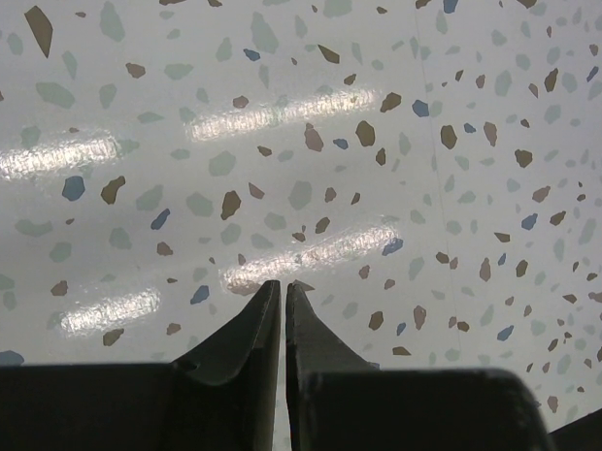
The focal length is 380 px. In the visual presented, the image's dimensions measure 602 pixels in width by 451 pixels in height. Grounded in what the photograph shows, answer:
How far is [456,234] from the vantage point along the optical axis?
30.9 cm

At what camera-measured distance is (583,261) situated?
352mm

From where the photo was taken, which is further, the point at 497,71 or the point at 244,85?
the point at 497,71

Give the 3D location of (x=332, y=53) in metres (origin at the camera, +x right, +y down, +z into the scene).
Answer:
(0.022, -0.119, 0.262)

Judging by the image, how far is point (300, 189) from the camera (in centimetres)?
26.9

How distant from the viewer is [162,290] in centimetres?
25.3

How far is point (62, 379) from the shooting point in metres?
0.032

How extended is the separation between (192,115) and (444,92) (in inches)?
7.41

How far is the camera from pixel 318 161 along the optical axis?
27.0 centimetres

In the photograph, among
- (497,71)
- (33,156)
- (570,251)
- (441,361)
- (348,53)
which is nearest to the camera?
(33,156)

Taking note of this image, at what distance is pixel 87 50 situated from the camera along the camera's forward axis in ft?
0.730

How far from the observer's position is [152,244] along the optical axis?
247mm

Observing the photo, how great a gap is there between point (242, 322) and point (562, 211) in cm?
35.0

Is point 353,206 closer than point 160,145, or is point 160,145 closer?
point 160,145

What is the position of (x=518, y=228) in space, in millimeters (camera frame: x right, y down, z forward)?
(190, 3, 326)

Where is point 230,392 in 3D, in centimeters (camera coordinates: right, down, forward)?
(-0.8, 1.9, 4.2)

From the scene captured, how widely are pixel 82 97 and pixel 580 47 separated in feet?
1.272

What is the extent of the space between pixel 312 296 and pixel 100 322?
14.4 centimetres

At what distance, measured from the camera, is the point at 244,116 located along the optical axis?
0.252 meters

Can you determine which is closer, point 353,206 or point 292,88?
point 292,88

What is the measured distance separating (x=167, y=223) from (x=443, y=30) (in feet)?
0.805

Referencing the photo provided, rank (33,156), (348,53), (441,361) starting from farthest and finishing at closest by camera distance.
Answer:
(441,361)
(348,53)
(33,156)

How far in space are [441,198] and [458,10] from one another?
0.469ft
